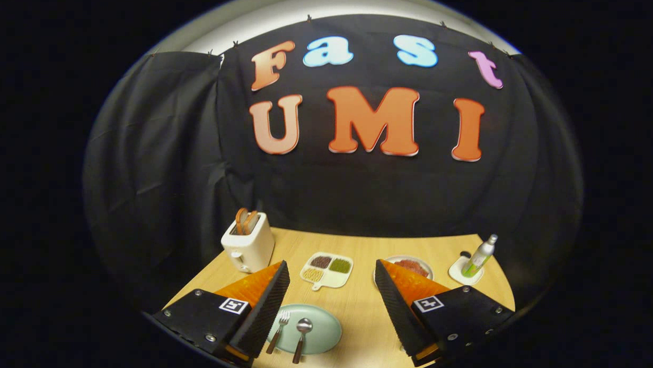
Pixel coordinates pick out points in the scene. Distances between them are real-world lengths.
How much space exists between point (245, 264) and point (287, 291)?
0.567 feet

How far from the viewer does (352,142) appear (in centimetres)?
69.1

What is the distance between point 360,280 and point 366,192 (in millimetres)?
432

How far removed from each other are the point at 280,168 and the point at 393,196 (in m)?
0.555

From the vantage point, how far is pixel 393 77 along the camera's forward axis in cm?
53.4

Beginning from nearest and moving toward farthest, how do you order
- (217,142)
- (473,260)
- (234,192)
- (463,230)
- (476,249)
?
(473,260)
(476,249)
(463,230)
(217,142)
(234,192)

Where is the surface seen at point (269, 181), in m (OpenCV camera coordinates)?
(-0.305, -0.022, 0.896)

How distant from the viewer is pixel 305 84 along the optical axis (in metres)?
0.645

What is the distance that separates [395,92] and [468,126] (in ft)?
1.148

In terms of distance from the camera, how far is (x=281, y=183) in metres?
0.874

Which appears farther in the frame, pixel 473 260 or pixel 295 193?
pixel 295 193

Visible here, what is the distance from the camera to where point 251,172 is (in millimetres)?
923

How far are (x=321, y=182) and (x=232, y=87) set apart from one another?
813mm

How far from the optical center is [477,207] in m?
0.607

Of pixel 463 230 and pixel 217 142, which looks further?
pixel 217 142

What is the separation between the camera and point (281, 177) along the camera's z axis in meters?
0.864

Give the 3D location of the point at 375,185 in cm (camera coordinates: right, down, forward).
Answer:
(21.4, 0.7, 73.2)

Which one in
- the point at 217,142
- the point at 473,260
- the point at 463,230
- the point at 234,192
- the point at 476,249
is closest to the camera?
the point at 473,260

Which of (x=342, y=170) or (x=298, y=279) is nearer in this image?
(x=298, y=279)

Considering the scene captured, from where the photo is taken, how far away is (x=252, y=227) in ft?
1.736

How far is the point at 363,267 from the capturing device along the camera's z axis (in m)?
0.531

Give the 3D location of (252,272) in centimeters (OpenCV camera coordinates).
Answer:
(-26.5, 34.7, 49.4)

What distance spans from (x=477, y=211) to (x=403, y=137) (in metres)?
0.581
